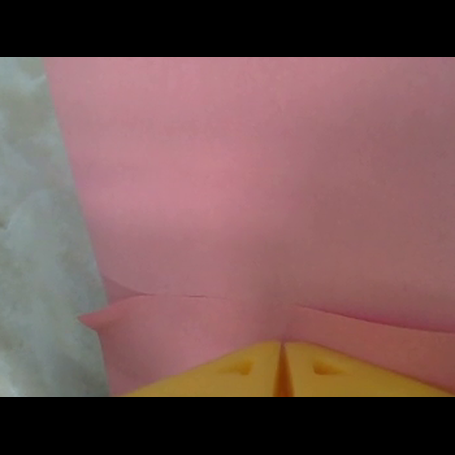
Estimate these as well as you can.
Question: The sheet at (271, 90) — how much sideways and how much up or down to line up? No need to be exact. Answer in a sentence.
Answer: Lining the jaws up with the sheet at (271, 90) requires a translation of 3 mm to the left and 48 mm up.

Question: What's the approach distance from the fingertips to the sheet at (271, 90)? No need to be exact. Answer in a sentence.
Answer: The sheet at (271, 90) lies ahead of the gripper tips, along the gripper axis, by 12 mm.

